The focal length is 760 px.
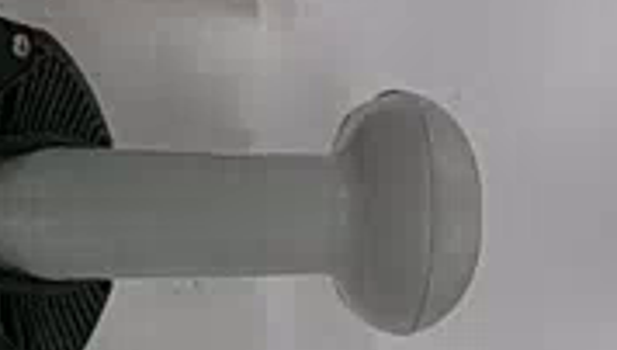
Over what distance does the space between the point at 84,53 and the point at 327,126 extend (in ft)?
0.336

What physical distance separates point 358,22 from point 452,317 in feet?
0.452

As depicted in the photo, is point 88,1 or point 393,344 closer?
point 88,1

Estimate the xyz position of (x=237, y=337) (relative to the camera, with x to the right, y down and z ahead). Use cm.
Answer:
(-2.5, 5.8, 26.5)

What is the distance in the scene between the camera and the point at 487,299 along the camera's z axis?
0.354 metres

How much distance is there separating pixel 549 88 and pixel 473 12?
70 millimetres

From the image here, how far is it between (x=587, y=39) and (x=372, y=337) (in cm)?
25.3

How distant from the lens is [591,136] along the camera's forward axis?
43.6 centimetres

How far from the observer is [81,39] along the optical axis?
0.247 metres

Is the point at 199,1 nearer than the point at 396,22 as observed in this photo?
Yes

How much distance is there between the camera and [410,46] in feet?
1.143

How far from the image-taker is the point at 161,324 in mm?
248

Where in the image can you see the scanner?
(209, 213)

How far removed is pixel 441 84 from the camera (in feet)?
1.177

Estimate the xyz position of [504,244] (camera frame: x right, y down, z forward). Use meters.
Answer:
(0.098, 0.035, 0.369)

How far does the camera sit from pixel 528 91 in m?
0.403

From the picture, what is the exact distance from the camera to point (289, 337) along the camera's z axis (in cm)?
27.9
